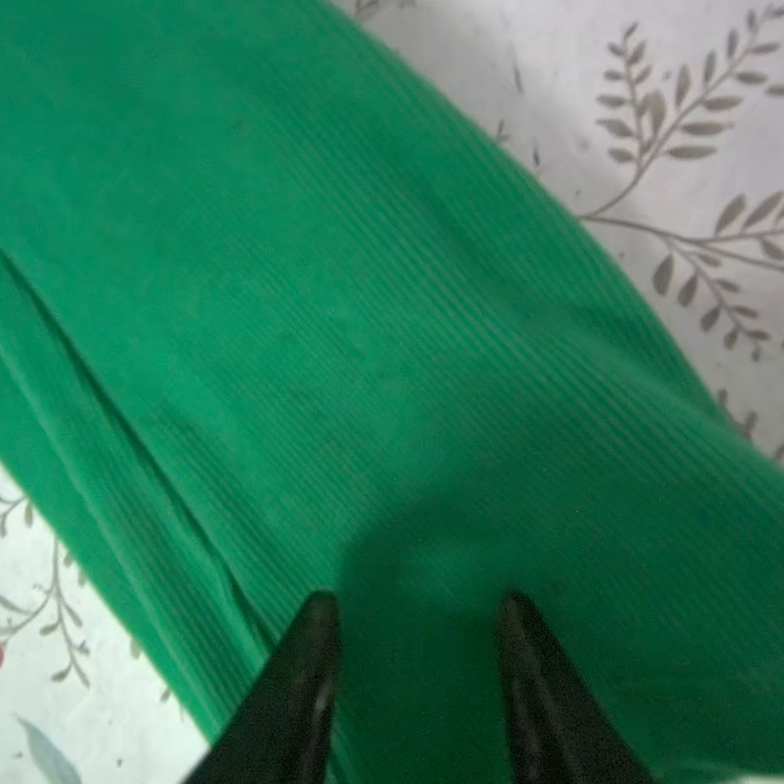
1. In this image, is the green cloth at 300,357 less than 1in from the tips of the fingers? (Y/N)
N.
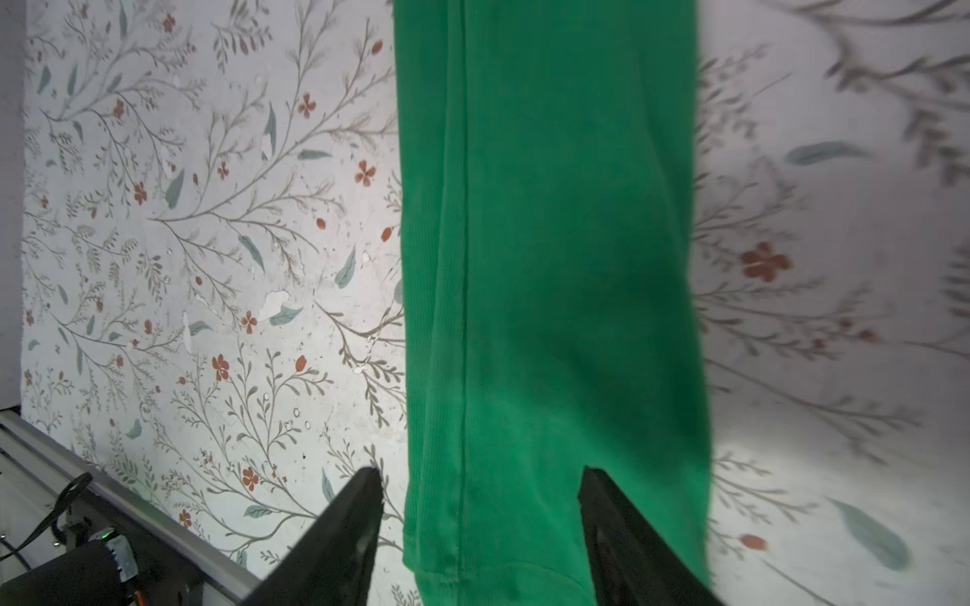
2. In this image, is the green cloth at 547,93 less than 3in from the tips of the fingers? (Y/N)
N.
